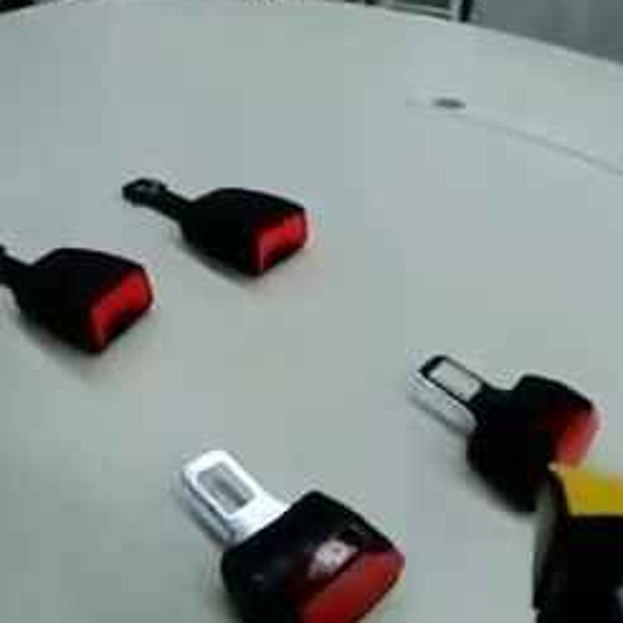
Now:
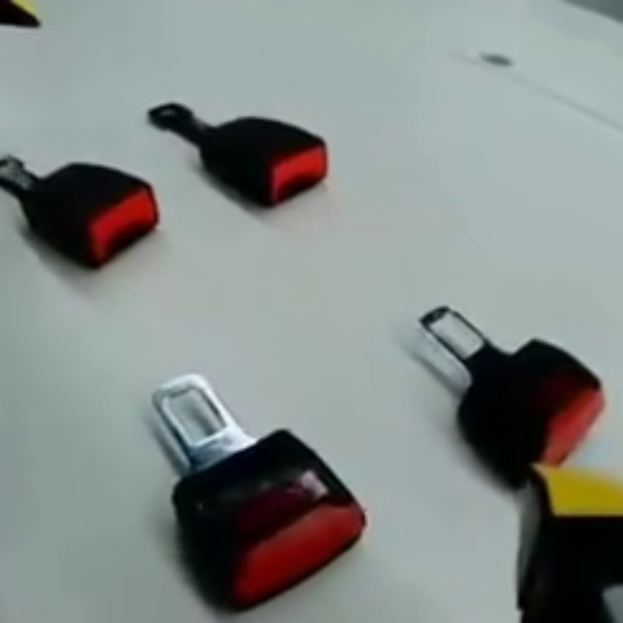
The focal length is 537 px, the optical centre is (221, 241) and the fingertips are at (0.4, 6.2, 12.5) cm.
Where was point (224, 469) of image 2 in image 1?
[265, 536]
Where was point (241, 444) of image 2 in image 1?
[276, 510]
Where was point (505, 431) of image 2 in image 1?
[512, 462]
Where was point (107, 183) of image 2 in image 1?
[100, 267]
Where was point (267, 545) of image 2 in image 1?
[320, 598]
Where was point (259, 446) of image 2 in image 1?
[294, 510]
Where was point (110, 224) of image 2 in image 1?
[107, 308]
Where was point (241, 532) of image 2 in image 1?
[293, 591]
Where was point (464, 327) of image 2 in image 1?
[461, 372]
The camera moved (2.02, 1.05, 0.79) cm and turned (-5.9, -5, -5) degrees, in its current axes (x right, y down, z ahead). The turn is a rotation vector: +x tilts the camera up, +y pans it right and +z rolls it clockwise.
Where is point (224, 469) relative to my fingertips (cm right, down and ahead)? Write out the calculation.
In image 1: (265, 536)
Lens distortion: large, but it mostly cancels out here
Without the rotation = (265, 536) rotated by (5.9, 5, 5) degrees = (287, 474)
Disparity in x = 287 - 224 = 63 px
Pixels from centre = 287 - 221 = 66 px
Depth = (focal length * move right - pixels from centre * move ahead) / disparity = (537 * 2.02 - 66 * 0.79) / 63 = (1084.74 - 52.14) / 63 = 1032.6 / 63 = 16.4 cm
Right of the camera ~ 0.1 cm
Down from the camera ~ 7.4 cm
From the fingertips = (right, down, depth) - fingertips = (0.1, 7.4, 16.4) - (0.4, 6.2, 12.5) = (-0.3, 1.2, 3.9) cm
Between the fingers? no
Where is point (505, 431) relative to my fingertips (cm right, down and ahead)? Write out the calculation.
In image 1: (512, 462)
Lens distortion: too large to triangulate
Estimated depth ~ 16.6 cm
Right of the camera ~ 10.3 cm
Down from the camera ~ 6.9 cm
From the fingertips = (right, down, depth) - fingertips = (10.3, 6.9, 16.6) - (0.4, 6.2, 12.5) = (9.9, 0.7, 4.1) cm
Between the fingers? no
